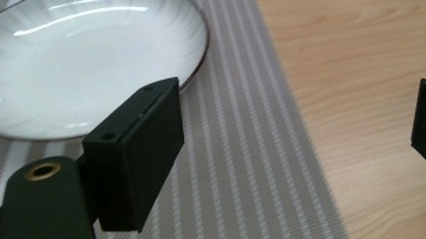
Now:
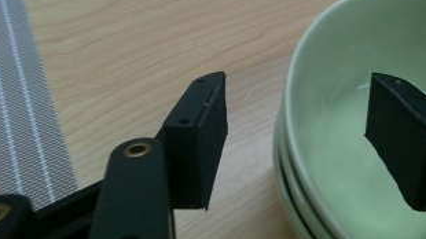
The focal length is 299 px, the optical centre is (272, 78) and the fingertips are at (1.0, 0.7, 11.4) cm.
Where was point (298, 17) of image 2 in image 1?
out of view
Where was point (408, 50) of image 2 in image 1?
out of view
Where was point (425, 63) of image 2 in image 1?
out of view
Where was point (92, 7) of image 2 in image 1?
[306, 20]
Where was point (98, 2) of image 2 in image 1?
[309, 17]
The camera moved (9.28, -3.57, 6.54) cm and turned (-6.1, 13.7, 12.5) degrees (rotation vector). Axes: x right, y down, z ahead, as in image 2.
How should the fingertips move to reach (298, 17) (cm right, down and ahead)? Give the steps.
Match in image 1: out of view, so can't triangulate
Estimated depth ≈ 27.8 cm
Right of the camera = (x - centre x) × depth / focal length = (298 - 272) × 27.8 / 299 = 2.4 cm
Down from the camera = (y - centre y) × depth / focal length = (17 - 78) × 27.8 / 299 = -5.7 cm
From the fingertips = (right, down, depth) - fingertips = (2.4, -5.7, 27.8) - (1.0, 0.7, 11.4) = (1.4, -6.4, 16.4) cm
Would the fingertips close on that exact spot? no
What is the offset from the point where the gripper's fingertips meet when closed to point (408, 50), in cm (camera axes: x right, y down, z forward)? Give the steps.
Match in image 1: out of view, so can't triangulate
Estimated depth ≈ 14.2 cm
Right of the camera = (x - centre x) × depth / focal length = (408 - 272) × 14.2 / 299 = 6.5 cm
Down from the camera = (y - centre y) × depth / focal length = (50 - 78) × 14.2 / 299 = -1.3 cm
From the fingertips = (right, down, depth) - fingertips = (6.5, -1.3, 14.2) - (1.0, 0.7, 11.4) = (5.5, -2.0, 2.8) cm
Would the fingertips close on that exact spot? no
